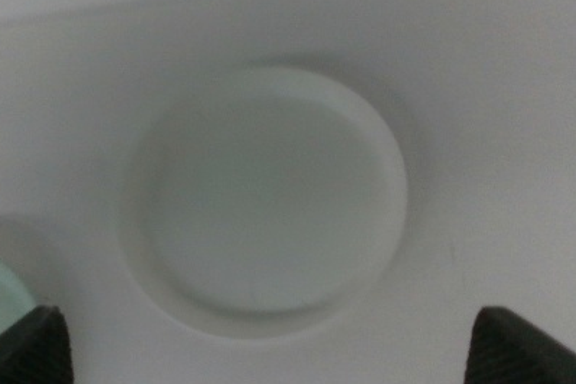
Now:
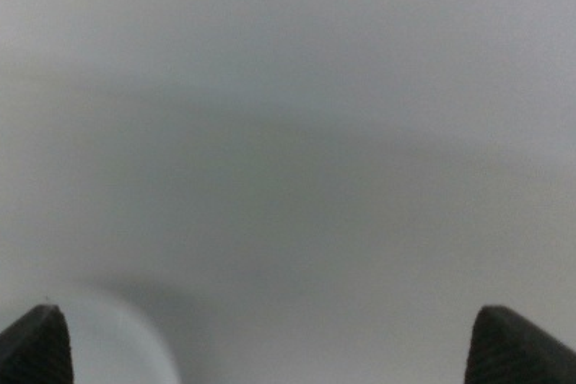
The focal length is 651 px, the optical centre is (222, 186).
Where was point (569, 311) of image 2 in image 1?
[414, 102]
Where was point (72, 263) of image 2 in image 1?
out of view
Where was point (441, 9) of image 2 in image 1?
out of view
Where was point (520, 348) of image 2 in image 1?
on the gripper
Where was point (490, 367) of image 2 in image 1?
on the gripper
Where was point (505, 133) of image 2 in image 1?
out of view
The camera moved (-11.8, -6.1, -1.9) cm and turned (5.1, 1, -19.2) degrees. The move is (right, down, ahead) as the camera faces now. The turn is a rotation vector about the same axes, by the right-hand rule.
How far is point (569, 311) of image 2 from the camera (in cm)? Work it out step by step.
Match in image 1: (414, 102)
Lens distortion: small
With the camera's turn undone = (414, 102) rotated by (-5.1, -1, 19.2) degrees = (409, 225)
Shift in x = 409 - 569 = -160 px
Pixels from centre = 409 - 222 = 187 px
Depth = (focal length × move right - pixels from centre × move ahead) / shift = (651 × (-11.8) - 187 × (-1.9)) / (-160) = (-7681.8 - (-355.3)) / (-160) = -7326.5 / (-160) = 45.8 cm
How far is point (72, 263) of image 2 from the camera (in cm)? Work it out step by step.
Match in image 1: out of view, so can't triangulate
Depth ≈ 49.0 cm
